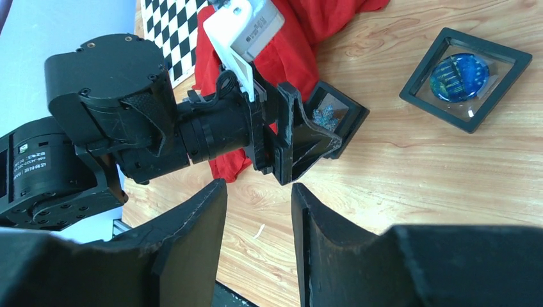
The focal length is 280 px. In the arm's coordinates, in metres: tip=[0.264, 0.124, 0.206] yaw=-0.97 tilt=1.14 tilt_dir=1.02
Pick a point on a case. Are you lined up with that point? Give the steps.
Case: at (349, 110)
Going straight down, the gripper lands at: (386, 181)
Offset right in the picture ≈ -0.029 m
Offset up in the picture ≈ 0.079 m
Picture right, in the arm's axes = (cos(yaw), sin(yaw)) = (cos(-0.97), sin(-0.97)) = (0.565, -0.825)
Picture up, in the arm's axes = (-sin(yaw), cos(yaw)) = (0.825, 0.565)
Move = offset right * picture right + offset up * picture up = -0.029 * (0.565, -0.825) + 0.079 * (0.825, 0.565) = (0.049, 0.069) m
Target = tip + move = (0.264, 0.124) + (0.049, 0.069) = (0.313, 0.193) m
Distance to move = sqrt(0.049^2 + 0.069^2) = 0.085 m
Lined up (within 0.02 m)? 0.085 >= 0.02, so no
